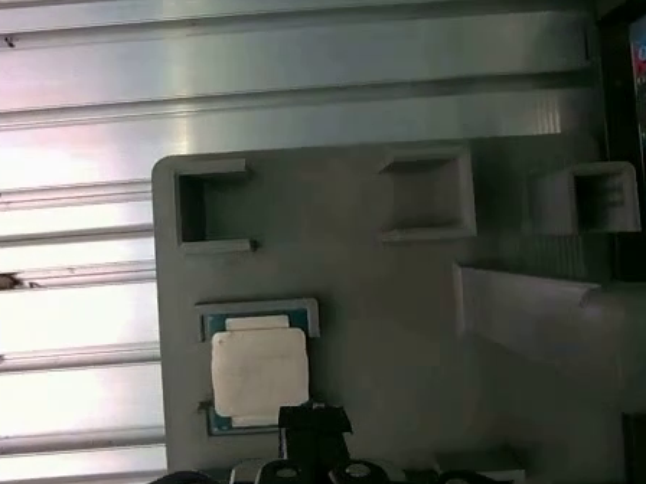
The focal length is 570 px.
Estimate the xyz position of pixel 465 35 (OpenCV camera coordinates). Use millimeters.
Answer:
(70, -103, 283)

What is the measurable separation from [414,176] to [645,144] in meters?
0.10

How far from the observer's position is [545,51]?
286 mm

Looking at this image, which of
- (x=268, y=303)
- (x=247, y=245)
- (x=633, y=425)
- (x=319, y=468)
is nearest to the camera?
(x=319, y=468)

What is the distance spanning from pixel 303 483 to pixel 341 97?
208 mm

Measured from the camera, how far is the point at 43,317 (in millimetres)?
270

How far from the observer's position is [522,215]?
28.0cm

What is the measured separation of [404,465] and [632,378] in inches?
6.28

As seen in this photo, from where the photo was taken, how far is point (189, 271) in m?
0.27

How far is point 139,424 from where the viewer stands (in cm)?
27.4

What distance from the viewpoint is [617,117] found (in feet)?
0.89

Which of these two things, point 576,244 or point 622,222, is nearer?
point 622,222

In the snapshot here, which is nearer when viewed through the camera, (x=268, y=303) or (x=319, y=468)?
(x=319, y=468)

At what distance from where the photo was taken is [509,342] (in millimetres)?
226

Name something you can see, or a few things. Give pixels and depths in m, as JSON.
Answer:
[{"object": "grey holder plate", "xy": [394, 320], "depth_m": 0.277}, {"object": "cpu", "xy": [260, 379], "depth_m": 0.258}]

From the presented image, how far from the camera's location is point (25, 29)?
0.27 meters

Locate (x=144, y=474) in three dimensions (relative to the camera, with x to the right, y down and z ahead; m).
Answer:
(-0.087, 0.113, 0.276)

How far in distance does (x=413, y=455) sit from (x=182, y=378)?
0.377 ft
